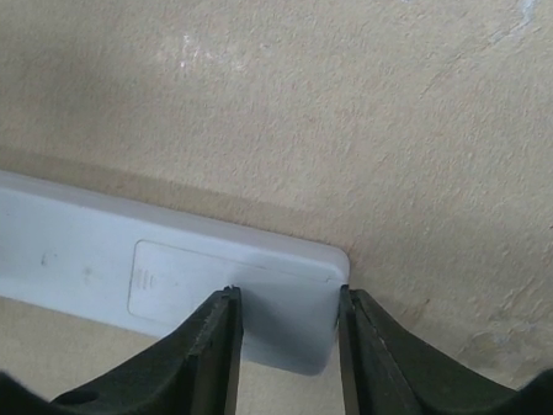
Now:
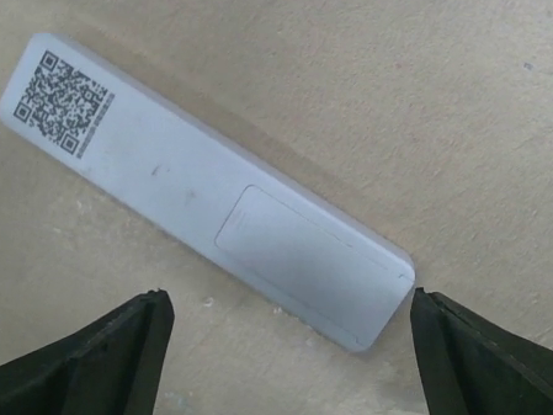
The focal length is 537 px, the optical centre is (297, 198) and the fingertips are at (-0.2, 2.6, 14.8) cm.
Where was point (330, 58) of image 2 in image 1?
[193, 64]
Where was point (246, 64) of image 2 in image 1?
[112, 102]
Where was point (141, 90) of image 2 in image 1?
[0, 183]
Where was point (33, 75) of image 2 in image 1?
out of view
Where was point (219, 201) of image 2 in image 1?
[116, 268]
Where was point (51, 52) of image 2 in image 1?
out of view
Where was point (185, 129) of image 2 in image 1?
[56, 207]
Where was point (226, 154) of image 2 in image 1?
[103, 217]
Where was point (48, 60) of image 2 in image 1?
out of view
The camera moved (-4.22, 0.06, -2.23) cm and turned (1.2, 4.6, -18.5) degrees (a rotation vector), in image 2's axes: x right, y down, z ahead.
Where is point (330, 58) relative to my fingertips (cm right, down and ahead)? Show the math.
Match in image 1: (193, 64)
Lens distortion: small
Without the rotation = (193, 64) rotated by (-1.2, -4.6, 18.5) degrees = (196, 41)
Parallax in x = 196 - 330 = -134 px
Pixels from centre = 196 - 297 = -101 px
Depth = (focal length * move right - pixels from centre * move ahead) / parallax = (537 * (-4.22) - (-101) * (-2.23)) / (-134) = (-2266.14 - 225.23) / (-134) = -2491.37 / (-134) = 18.6 cm
Right of the camera = (x - centre x) * depth / focal length = (330 - 297) * 18.6 / 537 = 1.1 cm
Down from the camera = (y - centre y) * depth / focal length = (58 - 198) * 18.6 / 537 = -4.8 cm
From the fingertips = (right, down, depth) - fingertips = (1.1, -4.8, 18.6) - (-0.2, 2.6, 14.8) = (1.3, -7.4, 3.8) cm
Between the fingers? no
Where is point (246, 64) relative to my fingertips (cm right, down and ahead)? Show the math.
Match in image 1: (112, 102)
Lens distortion: small
Without the rotation = (112, 102) rotated by (-1.2, -4.6, 18.5) degrees = (104, 49)
Parallax in x = 104 - 246 = -142 px
Pixels from centre = 104 - 297 = -193 px
Depth = (focal length * move right - pixels from centre * move ahead) / parallax = (537 * (-4.22) - (-193) * (-2.23)) / (-142) = (-2266.14 - 430.39) / (-142) = -2696.53 / (-142) = 19.0 cm
Right of the camera = (x - centre x) * depth / focal length = (246 - 297) * 19.0 / 537 = -1.8 cm
Down from the camera = (y - centre y) * depth / focal length = (64 - 198) * 19.0 / 537 = -4.7 cm
From the fingertips = (right, down, depth) - fingertips = (-1.8, -4.7, 19.0) - (-0.2, 2.6, 14.8) = (-1.6, -7.3, 4.2) cm
Between the fingers? no
